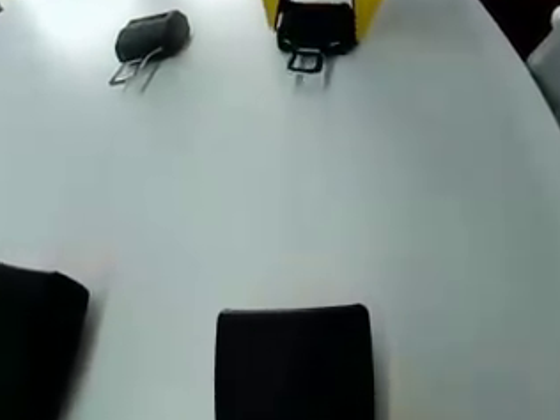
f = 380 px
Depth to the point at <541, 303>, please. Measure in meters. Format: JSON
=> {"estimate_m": 0.145}
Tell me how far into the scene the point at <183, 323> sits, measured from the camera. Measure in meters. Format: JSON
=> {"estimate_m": 0.156}
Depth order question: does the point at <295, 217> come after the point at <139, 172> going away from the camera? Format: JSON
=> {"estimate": false}
